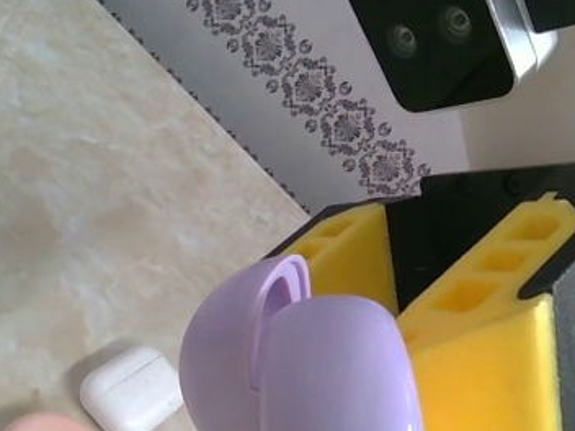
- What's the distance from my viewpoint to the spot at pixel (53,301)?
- About 38.2 cm.
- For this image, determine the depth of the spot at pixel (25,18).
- About 57.0 cm.
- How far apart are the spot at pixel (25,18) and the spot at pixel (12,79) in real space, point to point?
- About 9.4 cm.
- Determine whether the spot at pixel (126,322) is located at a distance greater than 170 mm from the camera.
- Yep.
